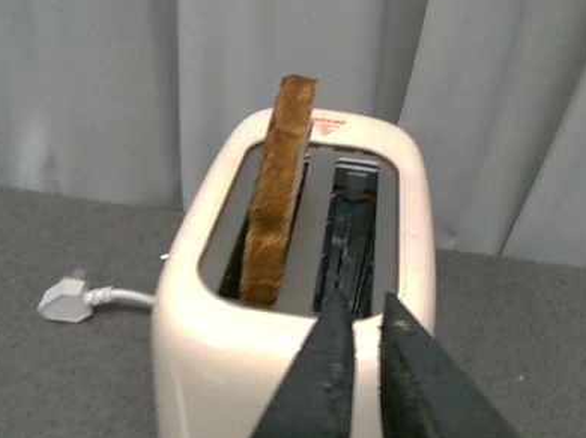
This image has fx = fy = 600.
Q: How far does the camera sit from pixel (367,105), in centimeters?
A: 48.8 cm
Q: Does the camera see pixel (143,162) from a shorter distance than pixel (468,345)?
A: no
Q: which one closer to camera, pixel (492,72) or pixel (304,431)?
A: pixel (304,431)
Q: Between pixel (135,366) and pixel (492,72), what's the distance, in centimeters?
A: 34.0 cm
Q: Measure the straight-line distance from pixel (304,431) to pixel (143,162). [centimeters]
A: 52.3 cm
